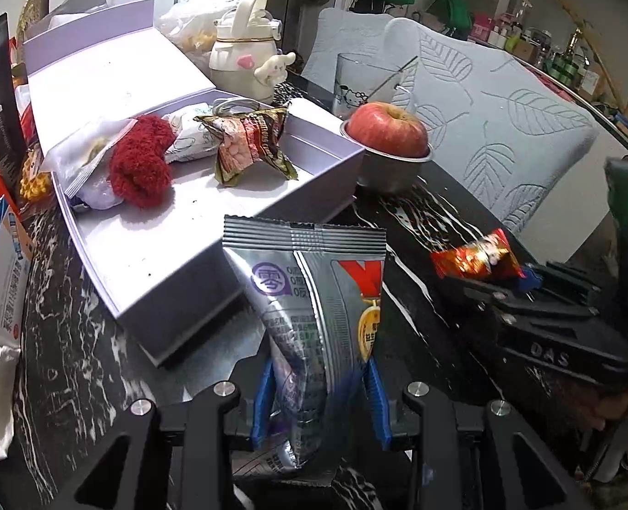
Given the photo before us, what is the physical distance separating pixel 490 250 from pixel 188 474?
0.200 meters

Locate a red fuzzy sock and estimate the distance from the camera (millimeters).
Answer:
(140,163), 185 millimeters

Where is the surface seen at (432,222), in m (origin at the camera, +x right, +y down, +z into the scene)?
(0.119, -0.034, 0.265)

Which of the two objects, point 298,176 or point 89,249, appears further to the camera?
point 298,176

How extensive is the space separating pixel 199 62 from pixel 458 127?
454 millimetres

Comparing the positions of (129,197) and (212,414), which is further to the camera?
(129,197)

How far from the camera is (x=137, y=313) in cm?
11.3

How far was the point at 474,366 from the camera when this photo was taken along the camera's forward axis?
0.168 metres

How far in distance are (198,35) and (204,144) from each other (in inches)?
10.71

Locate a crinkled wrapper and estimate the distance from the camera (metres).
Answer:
(246,145), 0.225 metres

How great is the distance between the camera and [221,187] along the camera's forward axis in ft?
0.817

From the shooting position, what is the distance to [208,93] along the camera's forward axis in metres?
0.288

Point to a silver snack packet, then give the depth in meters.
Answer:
(315, 319), 0.083 meters

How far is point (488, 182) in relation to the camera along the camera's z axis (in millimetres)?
379

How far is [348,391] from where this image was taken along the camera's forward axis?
0.284 ft

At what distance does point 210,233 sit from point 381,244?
14.8 cm

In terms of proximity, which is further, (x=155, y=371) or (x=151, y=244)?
(x=151, y=244)

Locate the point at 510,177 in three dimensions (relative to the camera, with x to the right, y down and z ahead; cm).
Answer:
(30.6, -12.4, 35.0)

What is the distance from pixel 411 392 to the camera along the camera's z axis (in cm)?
7.4

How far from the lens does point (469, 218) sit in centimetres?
28.1

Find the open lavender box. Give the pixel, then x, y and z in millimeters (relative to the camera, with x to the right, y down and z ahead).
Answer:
(209, 269), at (-56, 7, 144)
